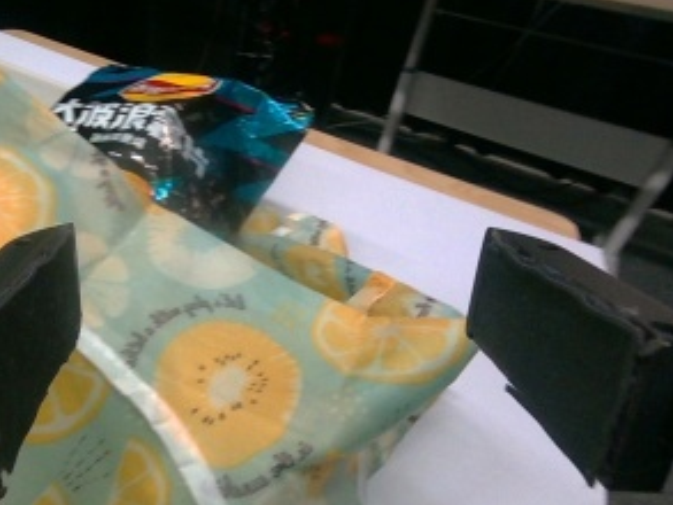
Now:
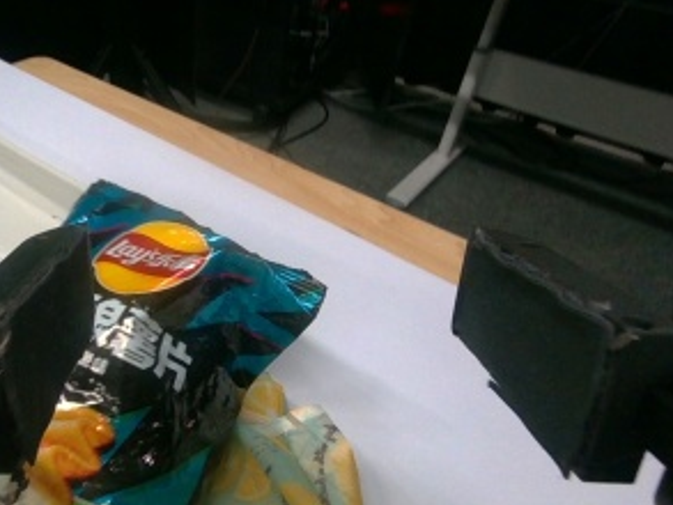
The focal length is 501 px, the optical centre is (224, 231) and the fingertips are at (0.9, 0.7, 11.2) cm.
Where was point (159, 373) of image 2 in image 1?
[187, 159]
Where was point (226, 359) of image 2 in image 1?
[230, 185]
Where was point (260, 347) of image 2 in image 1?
[258, 174]
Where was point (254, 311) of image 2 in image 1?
[253, 137]
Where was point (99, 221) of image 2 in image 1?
[114, 76]
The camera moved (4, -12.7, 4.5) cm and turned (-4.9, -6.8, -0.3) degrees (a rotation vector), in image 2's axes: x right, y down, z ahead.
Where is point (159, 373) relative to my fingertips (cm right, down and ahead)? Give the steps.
Match in image 1: (187, 159)
Lens distortion: small
Without the rotation = (187, 159) rotated by (4.9, 6.8, 0.3) degrees = (247, 115)
Shift in y = 115 - 373 = -258 px
Pixels from centre = 115 - 231 = -116 px
Depth = (focal length * move down - pixels from centre * move ahead) / shift = (501 * (-12.7) - (-116) * 4.5) / (-258) = (-6362.7 - (-522)) / (-258) = -5840.7 / (-258) = 22.6 cm
Right of the camera = (x - centre x) * depth / focal length = (159 - 224) * 22.6 / 501 = -2.9 cm
Down from the camera = (y - centre y) * depth / focal length = (373 - 231) * 22.6 / 501 = 6.4 cm
Offset = (right, down, depth) - fingertips = (-2.9, 6.4, 22.6) - (0.9, 0.7, 11.2) = (-3.8, 5.7, 11.4) cm
Between the fingers? no
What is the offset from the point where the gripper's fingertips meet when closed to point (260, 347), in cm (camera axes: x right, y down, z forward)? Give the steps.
Match in image 1: (258, 174)
Lens distortion: small
Without the rotation = (258, 174) rotated by (4.9, 6.8, 0.3) degrees = (320, 129)
Shift in y = 129 - 347 = -218 px
Pixels from centre = 129 - 231 = -102 px
Depth = (focal length * move down - pixels from centre * move ahead) / shift = (501 * (-12.7) - (-102) * 4.5) / (-218) = (-6362.7 - (-459)) / (-218) = -5903.7 / (-218) = 27.1 cm
Right of the camera = (x - centre x) * depth / focal length = (260 - 224) * 27.1 / 501 = 1.9 cm
Down from the camera = (y - centre y) * depth / focal length = (347 - 231) * 27.1 / 501 = 6.3 cm
Offset = (right, down, depth) - fingertips = (1.9, 6.3, 27.1) - (0.9, 0.7, 11.2) = (1.0, 5.6, 15.9) cm
Between the fingers? no
